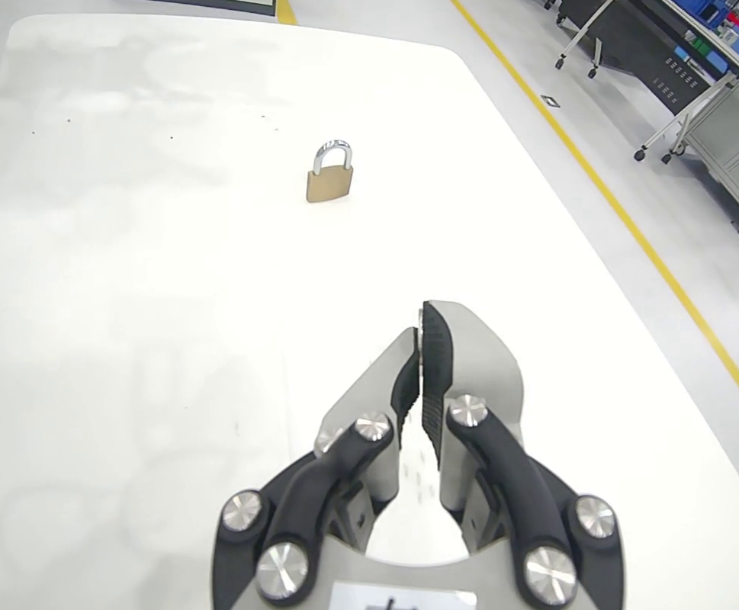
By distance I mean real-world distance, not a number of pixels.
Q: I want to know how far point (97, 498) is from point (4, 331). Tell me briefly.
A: Just about 13.4 cm.
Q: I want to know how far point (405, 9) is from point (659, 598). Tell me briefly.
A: Just about 309.5 cm.
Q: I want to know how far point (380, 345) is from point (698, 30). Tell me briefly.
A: Just about 304.0 cm.
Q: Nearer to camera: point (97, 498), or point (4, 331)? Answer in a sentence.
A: The closer one is point (97, 498).
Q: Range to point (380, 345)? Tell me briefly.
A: Somewhere near 29.3 cm.
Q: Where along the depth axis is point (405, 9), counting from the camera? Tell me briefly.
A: Close to 242.6 cm.
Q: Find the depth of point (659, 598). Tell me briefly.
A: 22.9 cm from the camera.
